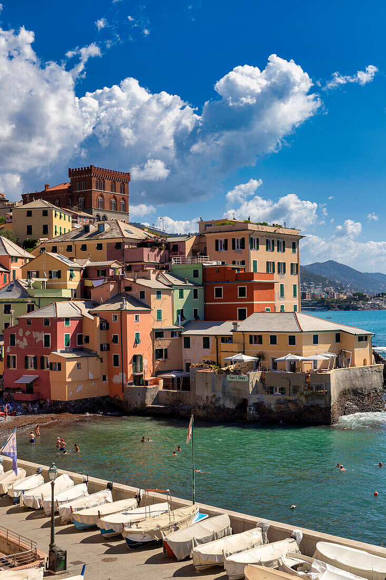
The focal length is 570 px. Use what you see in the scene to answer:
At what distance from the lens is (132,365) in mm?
67250

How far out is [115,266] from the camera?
79062 millimetres

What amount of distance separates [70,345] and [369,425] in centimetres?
3412

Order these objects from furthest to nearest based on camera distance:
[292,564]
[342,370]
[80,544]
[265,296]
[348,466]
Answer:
1. [265,296]
2. [342,370]
3. [348,466]
4. [80,544]
5. [292,564]

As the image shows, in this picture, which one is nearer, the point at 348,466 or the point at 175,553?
the point at 175,553

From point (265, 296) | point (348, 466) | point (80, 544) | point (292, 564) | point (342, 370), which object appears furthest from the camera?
point (265, 296)

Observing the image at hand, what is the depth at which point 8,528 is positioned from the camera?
91.6ft

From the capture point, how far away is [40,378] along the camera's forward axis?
66.2 meters

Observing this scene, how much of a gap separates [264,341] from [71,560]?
42.3 metres

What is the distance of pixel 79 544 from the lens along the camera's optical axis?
26.0 m

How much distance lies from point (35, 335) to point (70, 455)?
73.1 feet

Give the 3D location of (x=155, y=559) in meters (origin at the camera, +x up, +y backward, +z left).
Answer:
(-11.39, -24.08, 1.58)

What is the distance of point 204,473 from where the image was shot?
42594mm

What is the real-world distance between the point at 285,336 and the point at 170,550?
131 ft

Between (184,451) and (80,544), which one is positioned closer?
(80,544)

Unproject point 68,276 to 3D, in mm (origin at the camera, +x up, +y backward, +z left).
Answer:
(1814, -76938, 16862)

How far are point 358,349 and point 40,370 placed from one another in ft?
120

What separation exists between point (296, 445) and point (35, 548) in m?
31.0

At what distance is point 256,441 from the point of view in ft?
171

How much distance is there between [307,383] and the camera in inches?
2259

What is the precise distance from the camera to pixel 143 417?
208ft

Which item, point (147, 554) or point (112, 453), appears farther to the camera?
point (112, 453)

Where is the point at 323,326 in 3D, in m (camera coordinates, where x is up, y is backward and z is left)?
(-4.08, -64.38, -14.76)
